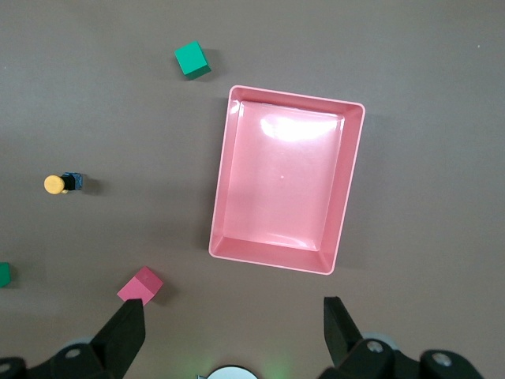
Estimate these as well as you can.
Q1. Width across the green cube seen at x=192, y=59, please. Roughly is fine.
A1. 5cm

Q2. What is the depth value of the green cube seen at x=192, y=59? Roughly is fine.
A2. 58cm

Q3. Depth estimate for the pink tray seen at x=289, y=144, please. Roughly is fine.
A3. 64cm

